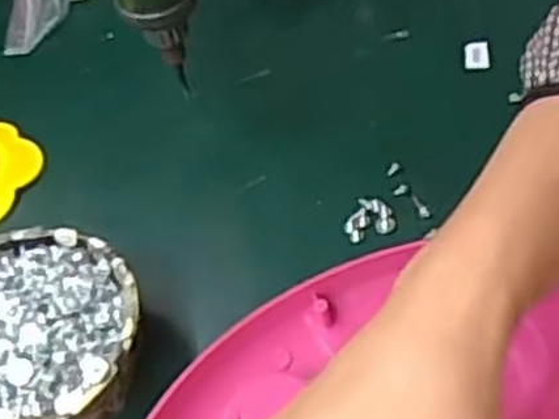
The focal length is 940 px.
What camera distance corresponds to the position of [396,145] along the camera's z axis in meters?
0.53

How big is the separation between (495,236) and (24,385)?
247mm

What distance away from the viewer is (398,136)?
529 mm

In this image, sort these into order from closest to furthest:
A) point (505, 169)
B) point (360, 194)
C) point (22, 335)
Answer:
point (505, 169) < point (22, 335) < point (360, 194)

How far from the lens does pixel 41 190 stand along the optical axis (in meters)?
0.56

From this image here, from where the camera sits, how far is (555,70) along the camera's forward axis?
14.22 inches

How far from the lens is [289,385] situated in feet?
1.38

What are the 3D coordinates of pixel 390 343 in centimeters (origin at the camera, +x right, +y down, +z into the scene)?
(3.5, 4.3, 30.0)

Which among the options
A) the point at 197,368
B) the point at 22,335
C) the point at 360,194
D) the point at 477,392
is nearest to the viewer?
the point at 477,392

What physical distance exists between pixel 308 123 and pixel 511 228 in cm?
25.3

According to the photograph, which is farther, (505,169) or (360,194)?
(360,194)

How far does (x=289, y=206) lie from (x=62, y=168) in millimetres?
147

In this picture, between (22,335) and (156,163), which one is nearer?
(22,335)

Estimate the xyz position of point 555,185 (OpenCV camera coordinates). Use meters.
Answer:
(0.094, -0.008, 0.320)

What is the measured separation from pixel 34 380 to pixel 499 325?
0.788 feet

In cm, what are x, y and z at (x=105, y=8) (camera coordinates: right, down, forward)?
(-11.8, -13.6, 64.0)

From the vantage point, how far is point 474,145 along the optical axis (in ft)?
1.70

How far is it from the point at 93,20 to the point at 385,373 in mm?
422

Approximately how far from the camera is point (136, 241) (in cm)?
52.2

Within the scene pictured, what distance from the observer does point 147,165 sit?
1.822 feet

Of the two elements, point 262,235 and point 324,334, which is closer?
point 324,334

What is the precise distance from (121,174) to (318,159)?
0.389 ft

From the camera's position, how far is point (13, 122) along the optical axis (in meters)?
0.60
